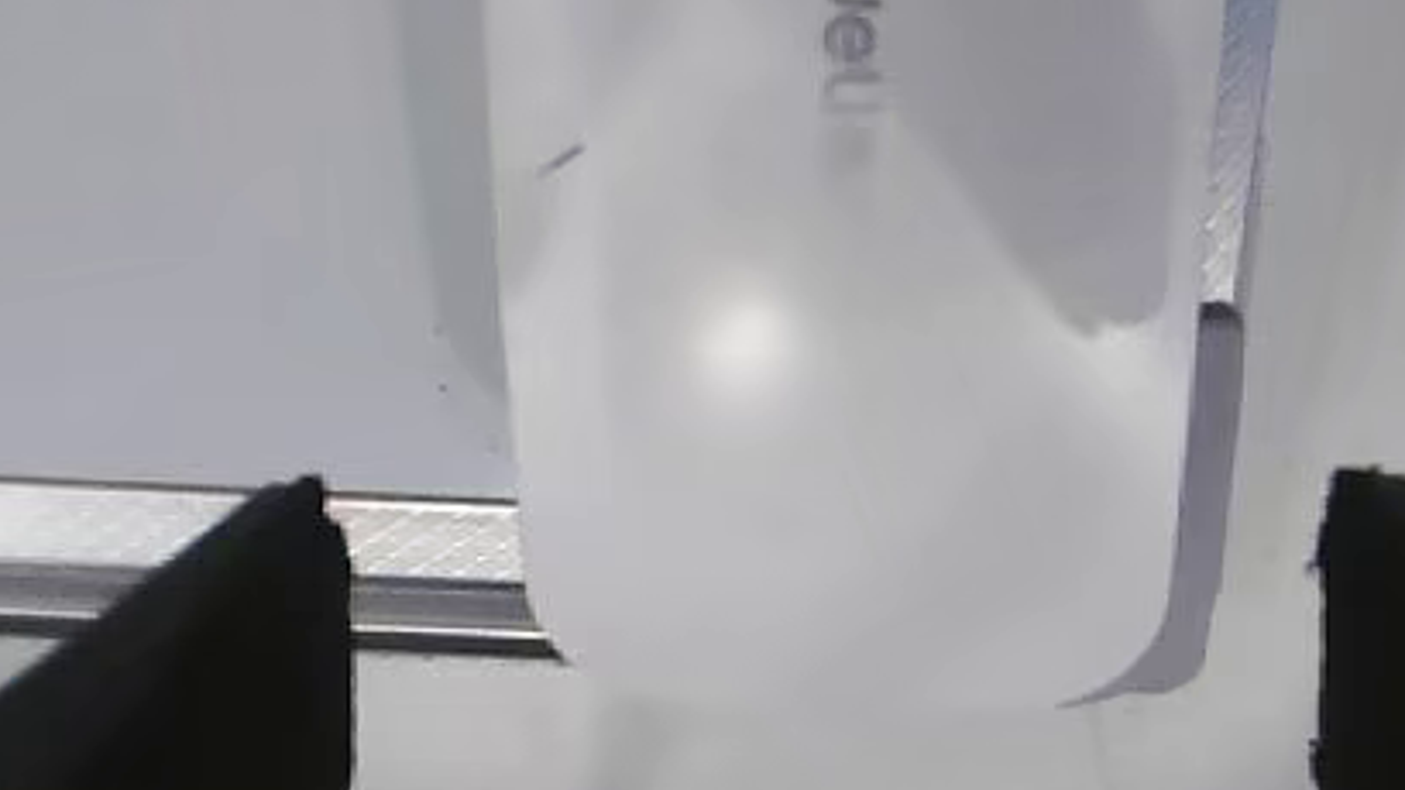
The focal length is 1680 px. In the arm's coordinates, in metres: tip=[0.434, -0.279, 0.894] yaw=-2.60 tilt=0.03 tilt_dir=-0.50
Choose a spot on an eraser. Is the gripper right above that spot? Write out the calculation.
Eraser: pixel (836, 259)
Where the gripper would land: (824, 302)
Error right in the picture: about 0.002 m
Error up in the picture: about 0.005 m
Picture right, in the arm's axes = (cos(yaw), sin(yaw)) = (cos(-2.60), sin(-2.60)) = (-0.857, -0.516)
Picture up, in the arm's axes = (-sin(yaw), cos(yaw)) = (0.516, -0.857)
Move = error right * picture right + error up * picture up = 0.002 * (-0.857, -0.516) + 0.005 * (0.516, -0.857) = (0.001, -0.005) m
Goal = tip + move = (0.434, -0.279) + (0.001, -0.005) = (0.435, -0.284) m
Distance to move = sqrt(0.001^2 + (-0.005)^2) = 0.005 m
Lined up (within 0.02 m)? 0.005 < 0.02, so yes
